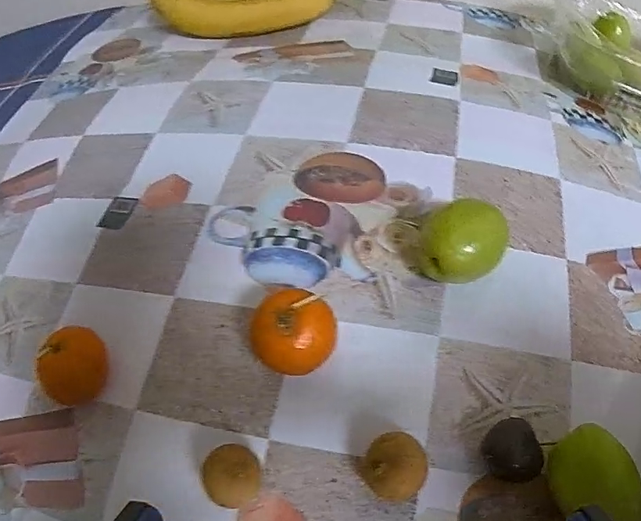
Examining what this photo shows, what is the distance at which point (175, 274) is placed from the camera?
0.812 feet

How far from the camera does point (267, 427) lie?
0.20 m

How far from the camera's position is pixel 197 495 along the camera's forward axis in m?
0.18

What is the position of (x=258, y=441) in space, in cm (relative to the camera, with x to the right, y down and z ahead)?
(-2.7, 7.6, 19.3)

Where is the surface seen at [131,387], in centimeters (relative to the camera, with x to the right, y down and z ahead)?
(-9.1, 5.7, 21.2)

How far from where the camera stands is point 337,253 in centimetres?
24.8

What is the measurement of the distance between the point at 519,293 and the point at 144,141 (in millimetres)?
259

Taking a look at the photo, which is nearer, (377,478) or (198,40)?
(377,478)

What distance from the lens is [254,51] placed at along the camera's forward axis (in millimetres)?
377

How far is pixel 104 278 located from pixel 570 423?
9.89 inches

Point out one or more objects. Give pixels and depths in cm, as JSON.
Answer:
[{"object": "tablecloth", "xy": [508, 65], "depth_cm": 35.4}]

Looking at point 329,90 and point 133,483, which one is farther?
point 329,90

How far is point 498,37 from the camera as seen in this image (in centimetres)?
38.6

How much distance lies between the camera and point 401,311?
0.23 m

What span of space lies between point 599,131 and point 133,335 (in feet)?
1.09

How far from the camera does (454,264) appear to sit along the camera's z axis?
0.695 ft

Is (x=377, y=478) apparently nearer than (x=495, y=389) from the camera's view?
Yes

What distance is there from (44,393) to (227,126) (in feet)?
0.66
